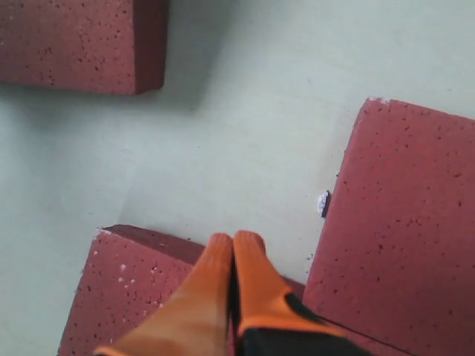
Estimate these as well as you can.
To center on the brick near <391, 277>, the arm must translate right.
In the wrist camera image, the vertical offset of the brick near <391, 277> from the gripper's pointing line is 4.7 centimetres down.
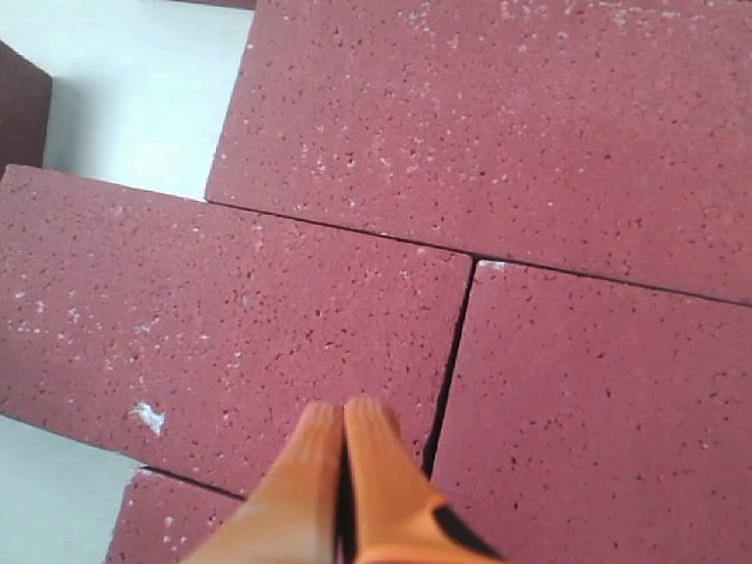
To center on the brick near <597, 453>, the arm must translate right.
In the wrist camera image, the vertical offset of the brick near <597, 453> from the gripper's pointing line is 6.9 centimetres down.
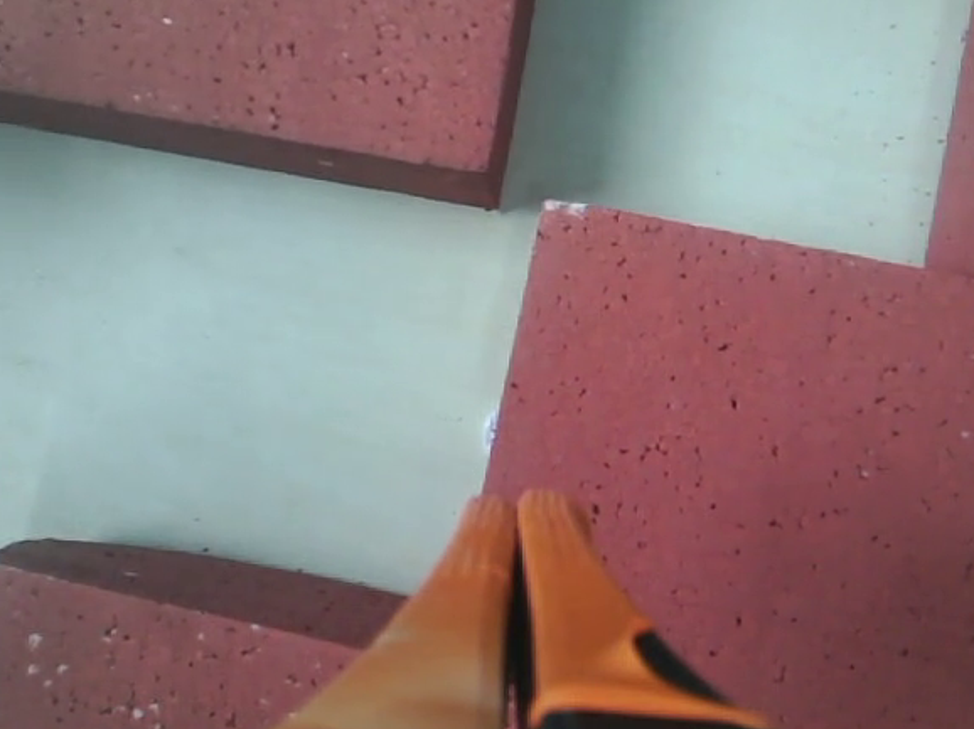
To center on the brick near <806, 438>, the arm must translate right.
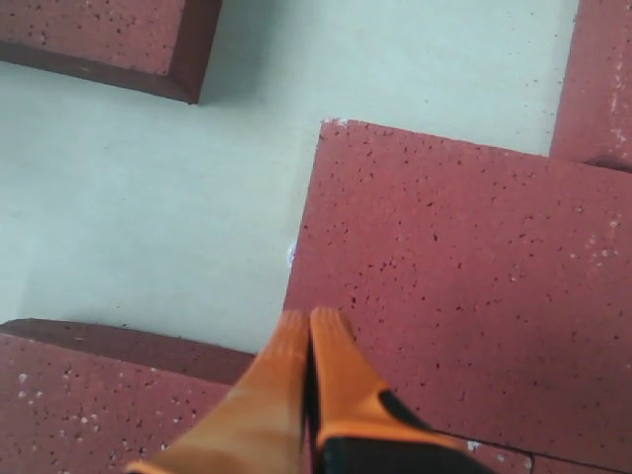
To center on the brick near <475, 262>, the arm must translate right.
